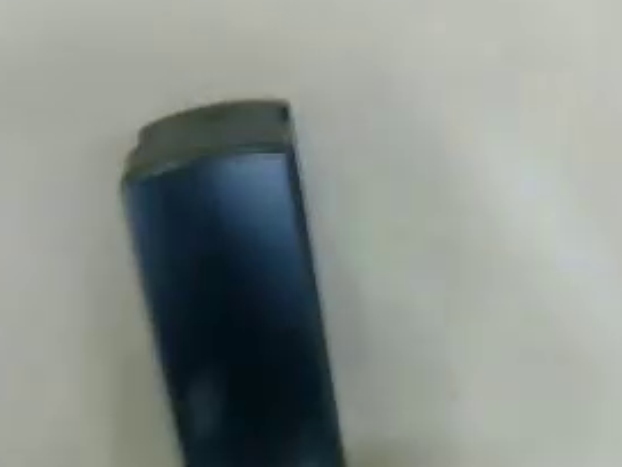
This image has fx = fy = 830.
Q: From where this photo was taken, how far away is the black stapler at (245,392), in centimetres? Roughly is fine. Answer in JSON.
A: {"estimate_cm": 13}
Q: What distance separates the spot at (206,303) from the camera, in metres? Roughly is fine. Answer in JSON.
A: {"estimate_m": 0.13}
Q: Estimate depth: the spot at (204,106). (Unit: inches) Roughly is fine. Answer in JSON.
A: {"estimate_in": 7}
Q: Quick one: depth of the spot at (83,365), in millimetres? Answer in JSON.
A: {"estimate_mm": 184}
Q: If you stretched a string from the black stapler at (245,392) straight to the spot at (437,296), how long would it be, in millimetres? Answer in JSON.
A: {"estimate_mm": 68}
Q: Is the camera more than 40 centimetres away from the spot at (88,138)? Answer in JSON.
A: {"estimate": false}
